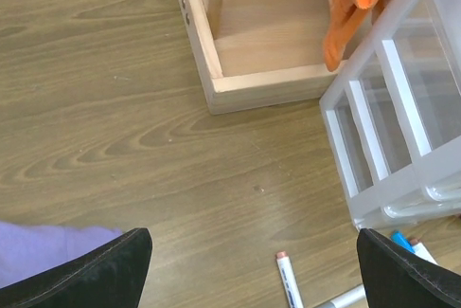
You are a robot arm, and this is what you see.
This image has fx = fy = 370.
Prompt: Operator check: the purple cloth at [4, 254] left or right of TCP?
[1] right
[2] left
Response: [2]

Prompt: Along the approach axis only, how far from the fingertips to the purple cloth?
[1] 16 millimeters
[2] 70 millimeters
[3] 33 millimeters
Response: [2]

